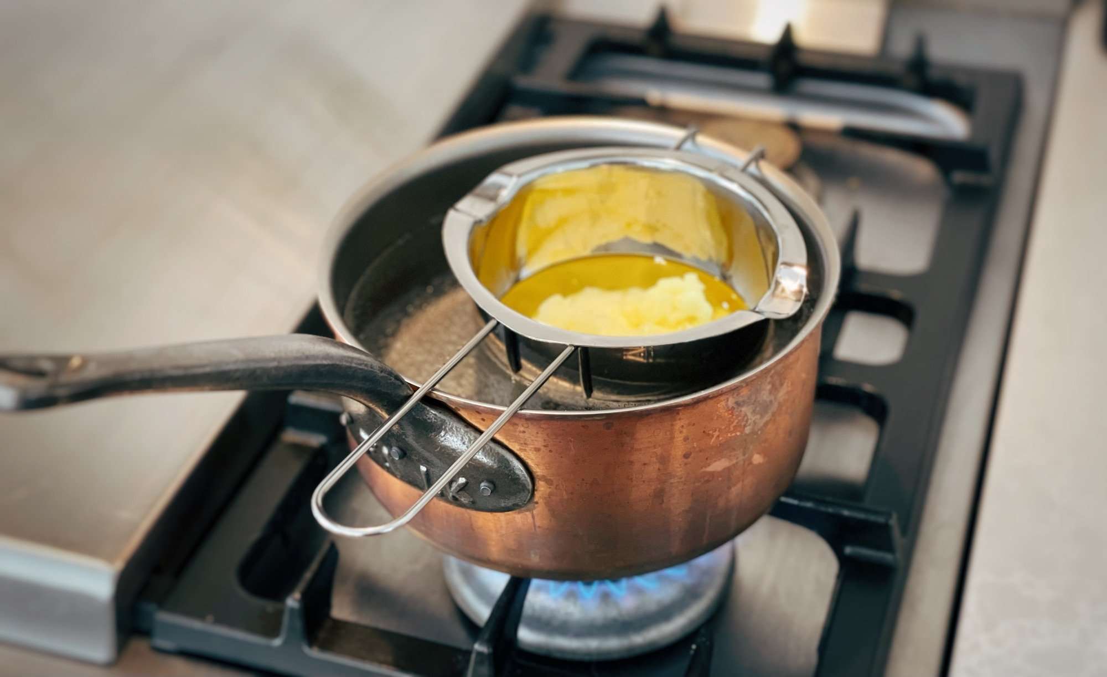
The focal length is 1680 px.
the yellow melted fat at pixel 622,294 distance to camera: 618 mm
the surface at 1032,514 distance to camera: 626 mm
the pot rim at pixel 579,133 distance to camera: 657 mm
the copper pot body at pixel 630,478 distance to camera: 514 mm
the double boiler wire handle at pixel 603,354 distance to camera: 541 mm
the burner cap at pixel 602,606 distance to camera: 582 mm
